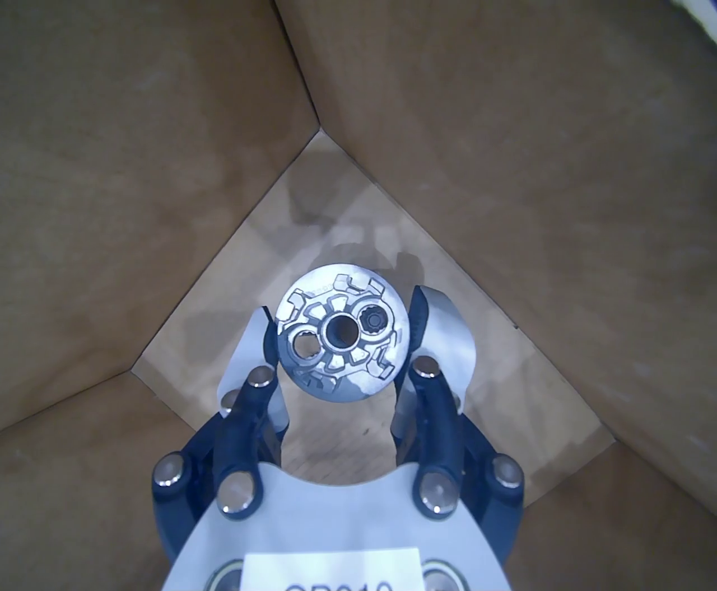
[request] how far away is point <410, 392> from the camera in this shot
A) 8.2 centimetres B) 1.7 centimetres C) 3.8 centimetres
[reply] A)
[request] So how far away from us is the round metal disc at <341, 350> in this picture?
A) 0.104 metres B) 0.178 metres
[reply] A)
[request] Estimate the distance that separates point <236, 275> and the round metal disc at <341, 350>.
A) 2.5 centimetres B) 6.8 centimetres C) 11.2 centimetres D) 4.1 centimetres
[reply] C)
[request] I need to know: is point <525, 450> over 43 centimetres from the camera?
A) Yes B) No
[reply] B)
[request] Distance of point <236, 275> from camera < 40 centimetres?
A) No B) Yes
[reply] B)
